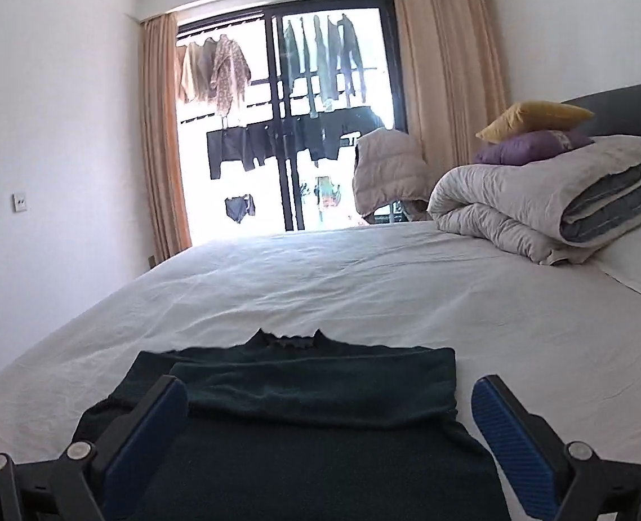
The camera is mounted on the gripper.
How far is the dark green sweater at (306,449) from me, looking through this camera? Report lengths in m. Just the number.
Answer: 0.33
Depth to the white bed at (384,292), please. Report lengths in m. Just the number.
Answer: 0.80
Is the spot at pixel (49,258) farther from the camera than the spot at pixel (310,209), or is it the other way around?
Answer: spot at pixel (310,209)
What distance separates the spot at pixel (593,111) from the camera? Report lengths in m. Just the number.
Answer: 1.20
Would you say the spot at pixel (486,51) or the spot at pixel (421,320) is farther from the camera?
Answer: spot at pixel (486,51)
Estimate how far from the lens the spot at pixel (474,50) is. Report lengths in m. Just the number.
Answer: 2.33
Give the 3D distance separating the white bed at (384,292) and the dark green sweater at (306,449). Report lengths in m. Just the number.
Answer: 0.51
